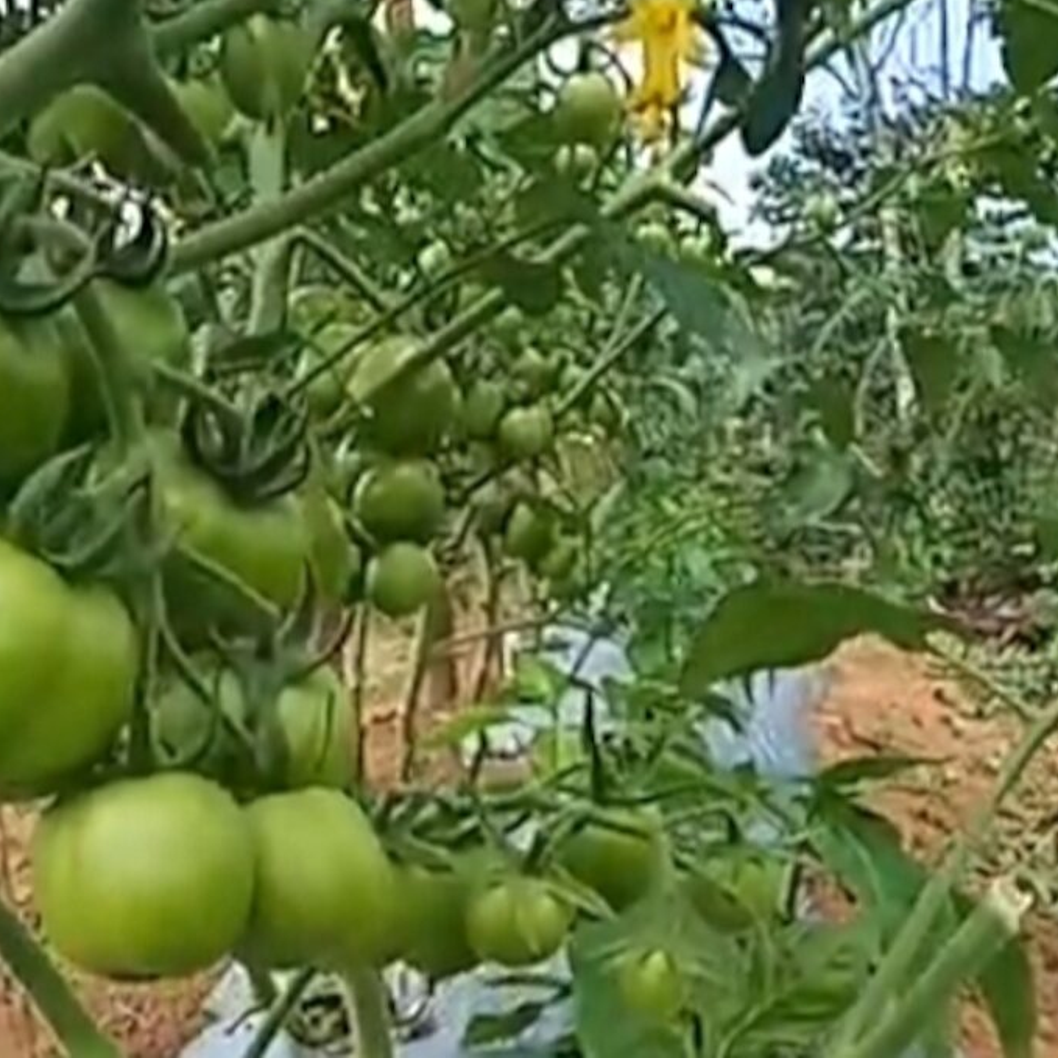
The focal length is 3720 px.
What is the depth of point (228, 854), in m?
0.84
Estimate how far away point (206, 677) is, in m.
0.87
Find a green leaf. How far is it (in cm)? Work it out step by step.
Location: (798, 627)
Edge pixels: (692, 644), (945, 619)
Size in pixels = √((945 - 692)² + (644 - 619)²) = 254 px
True size ≈ 6.1 cm
Depth = focal length × true size / size in pixels = 3720 × 6.1 / 254 = 89.3 cm
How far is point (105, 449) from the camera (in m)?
0.82
